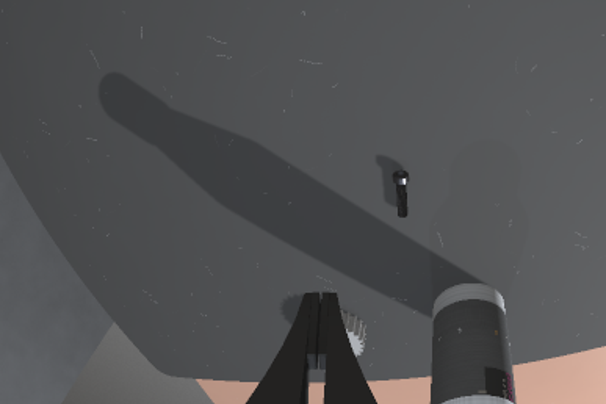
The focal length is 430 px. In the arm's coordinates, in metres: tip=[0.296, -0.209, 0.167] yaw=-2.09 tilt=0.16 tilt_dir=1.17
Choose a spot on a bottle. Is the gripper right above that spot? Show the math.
Bottle: at (472, 398)
Going straight down, the gripper lands at: (368, 131)
Error right in the image ≈ 0.068 m
Error up in the image ≈ -0.109 m
Image right, in the arm's axes = (cos(yaw), sin(yaw)) = (cos(-2.09), sin(-2.09)) = (-0.496, -0.868)
Image up, in the arm's axes = (-sin(yaw), cos(yaw)) = (0.868, -0.496)
Move = error right × image right + error up × image up = 0.068 × (-0.496, -0.868) + (-0.109) × (0.868, -0.496) = (-0.128, -0.005) m
Target = tip + move = (0.296, -0.209) + (-0.128, -0.005) = (0.168, -0.214) m
Distance to move = √((-0.128)² + (-0.005)²) = 0.128 m
Lined up (within 0.02 m)? 0.128 ≥ 0.02, so no
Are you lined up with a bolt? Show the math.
Bolt: at (401, 191)
Going straight down, the gripper lands at: (368, 131)
Error right in the image ≈ 0.020 m
Error up in the image ≈ -0.032 m
Image right, in the arm's axes = (cos(yaw), sin(yaw)) = (cos(-2.09), sin(-2.09)) = (-0.496, -0.868)
Image up, in the arm's axes = (-sin(yaw), cos(yaw)) = (0.868, -0.496)
Move = error right × image right + error up × image up = 0.020 × (-0.496, -0.868) + (-0.032) × (0.868, -0.496) = (-0.038, -0.001) m
Target = tip + move = (0.296, -0.209) + (-0.038, -0.001) = (0.258, -0.210) m
Distance to move = √((-0.038)² + (-0.001)²) = 0.038 m
Lined up (within 0.02 m)? 0.038 ≥ 0.02, so no
